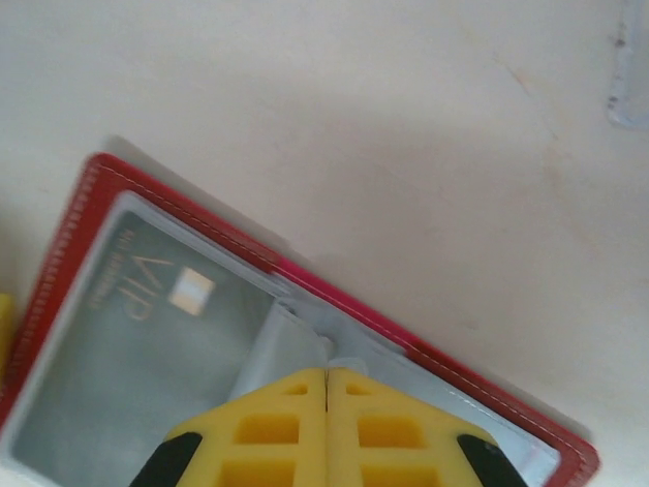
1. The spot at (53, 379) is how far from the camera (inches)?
4.8
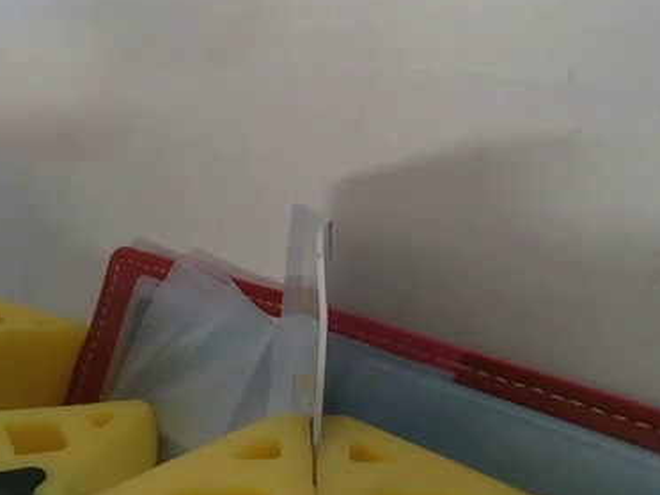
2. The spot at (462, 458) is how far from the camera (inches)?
4.5
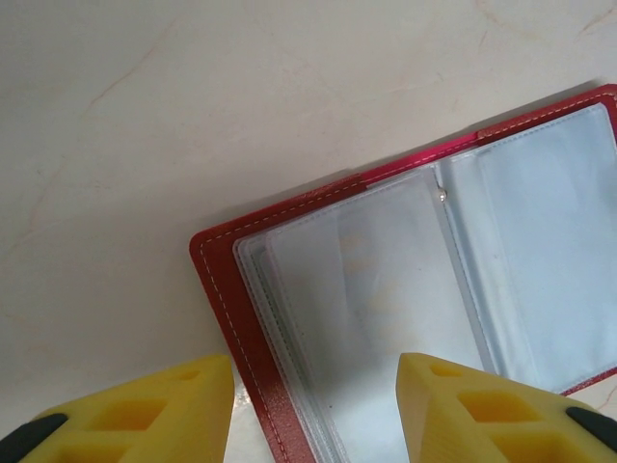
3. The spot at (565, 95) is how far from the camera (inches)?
5.4
